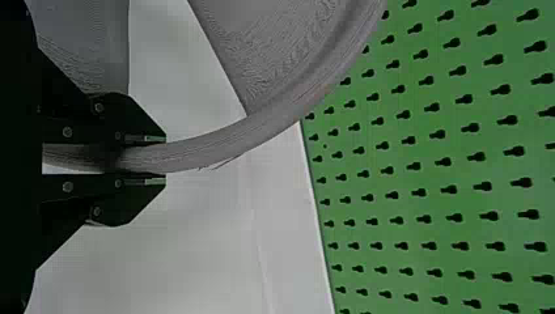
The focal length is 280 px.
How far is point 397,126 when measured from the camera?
0.560 m

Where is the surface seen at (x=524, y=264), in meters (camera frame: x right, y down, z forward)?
(0.395, 0.170, 0.450)

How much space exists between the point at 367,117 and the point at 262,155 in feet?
0.780

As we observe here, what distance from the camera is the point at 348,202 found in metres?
0.634

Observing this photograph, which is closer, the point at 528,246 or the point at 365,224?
the point at 528,246

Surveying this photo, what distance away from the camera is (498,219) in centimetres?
47.1

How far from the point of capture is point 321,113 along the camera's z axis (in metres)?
0.660

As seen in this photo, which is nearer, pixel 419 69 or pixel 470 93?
pixel 470 93

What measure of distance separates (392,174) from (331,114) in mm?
187

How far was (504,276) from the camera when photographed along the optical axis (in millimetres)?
473

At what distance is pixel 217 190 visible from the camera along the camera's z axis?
1.463ft

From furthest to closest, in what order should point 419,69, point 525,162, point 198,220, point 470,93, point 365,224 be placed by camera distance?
point 365,224
point 419,69
point 470,93
point 525,162
point 198,220

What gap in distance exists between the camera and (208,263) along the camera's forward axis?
41.0cm

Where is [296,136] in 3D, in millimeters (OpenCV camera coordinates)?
(41, -54, 662)

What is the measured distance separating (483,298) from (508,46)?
426 mm

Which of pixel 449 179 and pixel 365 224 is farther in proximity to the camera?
pixel 365 224

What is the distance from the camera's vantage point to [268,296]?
1.639 ft

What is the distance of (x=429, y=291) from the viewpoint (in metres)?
0.535

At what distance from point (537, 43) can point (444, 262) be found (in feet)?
1.286

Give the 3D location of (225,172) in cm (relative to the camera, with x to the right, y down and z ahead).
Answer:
(-8.7, 2.0, 46.6)

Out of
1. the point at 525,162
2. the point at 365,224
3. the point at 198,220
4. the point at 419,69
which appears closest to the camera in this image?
the point at 198,220

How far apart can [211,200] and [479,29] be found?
527mm

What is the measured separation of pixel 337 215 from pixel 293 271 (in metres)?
0.164
